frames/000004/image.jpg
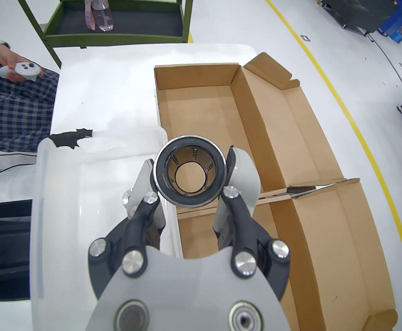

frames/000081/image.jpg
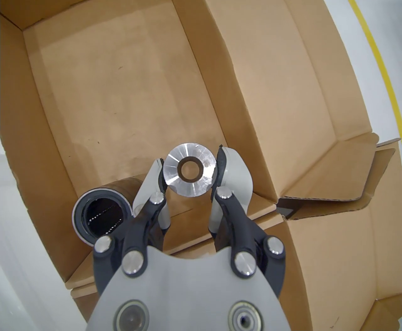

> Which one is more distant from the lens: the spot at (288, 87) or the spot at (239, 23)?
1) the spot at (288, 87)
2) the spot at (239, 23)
1)
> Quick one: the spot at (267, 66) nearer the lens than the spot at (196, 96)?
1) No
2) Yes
2)
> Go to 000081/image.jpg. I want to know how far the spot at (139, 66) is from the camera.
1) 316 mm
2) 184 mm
2)
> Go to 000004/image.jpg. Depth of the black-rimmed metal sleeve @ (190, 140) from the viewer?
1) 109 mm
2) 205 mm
1)
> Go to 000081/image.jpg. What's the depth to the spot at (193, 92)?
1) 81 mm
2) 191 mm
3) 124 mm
2)
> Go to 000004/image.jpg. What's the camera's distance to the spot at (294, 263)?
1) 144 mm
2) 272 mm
2)
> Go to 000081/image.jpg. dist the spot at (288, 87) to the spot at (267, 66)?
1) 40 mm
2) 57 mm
1)
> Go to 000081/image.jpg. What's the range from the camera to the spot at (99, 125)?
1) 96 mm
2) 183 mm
2)
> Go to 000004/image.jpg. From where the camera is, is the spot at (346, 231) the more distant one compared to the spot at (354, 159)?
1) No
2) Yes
1)
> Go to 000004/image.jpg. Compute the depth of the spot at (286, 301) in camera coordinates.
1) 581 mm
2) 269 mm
2)
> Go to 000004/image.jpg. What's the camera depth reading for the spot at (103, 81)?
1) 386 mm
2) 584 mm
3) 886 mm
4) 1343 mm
1)
